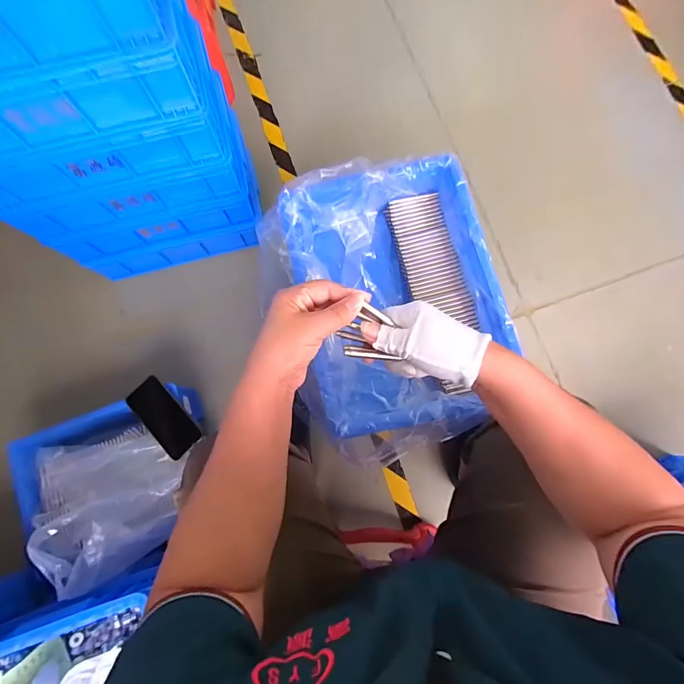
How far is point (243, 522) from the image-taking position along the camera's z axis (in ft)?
1.083

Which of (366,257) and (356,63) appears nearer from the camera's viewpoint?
(366,257)

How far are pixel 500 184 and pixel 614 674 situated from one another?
889mm

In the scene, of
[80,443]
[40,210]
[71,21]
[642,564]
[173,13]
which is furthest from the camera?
[80,443]

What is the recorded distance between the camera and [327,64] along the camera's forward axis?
3.101 ft

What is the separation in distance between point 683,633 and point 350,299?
312 millimetres

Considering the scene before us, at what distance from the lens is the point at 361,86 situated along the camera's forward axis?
0.970 meters

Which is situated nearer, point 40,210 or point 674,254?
point 40,210

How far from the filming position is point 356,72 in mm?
952

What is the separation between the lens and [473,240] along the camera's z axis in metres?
0.609

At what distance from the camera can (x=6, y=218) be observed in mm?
633

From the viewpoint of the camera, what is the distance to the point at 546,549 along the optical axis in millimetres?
397

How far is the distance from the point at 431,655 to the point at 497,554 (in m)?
0.262

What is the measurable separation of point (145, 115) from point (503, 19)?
986mm

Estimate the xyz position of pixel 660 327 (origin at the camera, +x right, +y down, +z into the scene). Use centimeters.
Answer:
(80.3, -3.6, 96.0)

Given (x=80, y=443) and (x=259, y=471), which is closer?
(x=259, y=471)

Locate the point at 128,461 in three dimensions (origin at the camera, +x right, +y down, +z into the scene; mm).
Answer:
(-395, 221, 704)

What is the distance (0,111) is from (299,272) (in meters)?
0.416

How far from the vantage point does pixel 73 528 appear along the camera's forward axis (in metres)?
0.554

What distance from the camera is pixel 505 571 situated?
1.373 ft

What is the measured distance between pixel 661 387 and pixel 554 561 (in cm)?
81.4

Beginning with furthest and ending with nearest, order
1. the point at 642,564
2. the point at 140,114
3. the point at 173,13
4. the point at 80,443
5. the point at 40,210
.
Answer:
the point at 80,443, the point at 40,210, the point at 140,114, the point at 173,13, the point at 642,564

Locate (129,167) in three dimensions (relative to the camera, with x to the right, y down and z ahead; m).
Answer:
(-0.340, -0.278, 0.609)
